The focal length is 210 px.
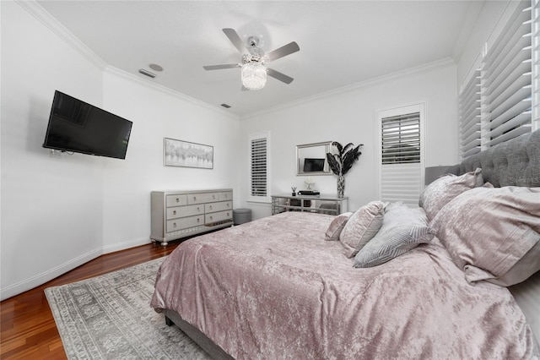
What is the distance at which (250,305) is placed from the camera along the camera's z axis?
40.9 inches

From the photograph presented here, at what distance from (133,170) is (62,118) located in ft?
4.61

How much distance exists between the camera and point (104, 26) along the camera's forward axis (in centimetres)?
241

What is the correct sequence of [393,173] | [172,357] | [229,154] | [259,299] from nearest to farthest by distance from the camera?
[259,299] < [172,357] < [393,173] < [229,154]

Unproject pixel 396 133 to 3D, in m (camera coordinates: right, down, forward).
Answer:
(2.11, -0.77, 3.46)

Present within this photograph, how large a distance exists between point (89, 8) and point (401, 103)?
4.26 metres

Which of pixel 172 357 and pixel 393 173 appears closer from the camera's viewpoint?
pixel 172 357

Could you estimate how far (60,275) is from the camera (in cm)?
247

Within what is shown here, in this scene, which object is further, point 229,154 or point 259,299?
point 229,154

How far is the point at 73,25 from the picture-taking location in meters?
2.41

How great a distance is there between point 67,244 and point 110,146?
1349 mm

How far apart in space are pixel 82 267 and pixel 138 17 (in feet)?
10.2

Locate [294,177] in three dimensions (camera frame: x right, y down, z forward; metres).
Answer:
(0.54, -0.07, 4.64)

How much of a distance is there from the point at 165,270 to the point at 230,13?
254 centimetres

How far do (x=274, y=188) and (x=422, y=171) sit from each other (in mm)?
2861

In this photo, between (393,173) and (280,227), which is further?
(393,173)

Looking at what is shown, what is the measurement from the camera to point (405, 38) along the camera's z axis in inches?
102

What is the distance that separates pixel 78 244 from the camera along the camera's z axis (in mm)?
2762

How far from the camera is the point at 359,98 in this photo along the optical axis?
3.81 meters

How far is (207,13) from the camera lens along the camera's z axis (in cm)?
221

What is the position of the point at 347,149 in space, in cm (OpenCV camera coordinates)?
(146, -58, 392)

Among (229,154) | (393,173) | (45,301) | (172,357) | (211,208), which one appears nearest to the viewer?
(172,357)

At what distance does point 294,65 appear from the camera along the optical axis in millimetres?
3146
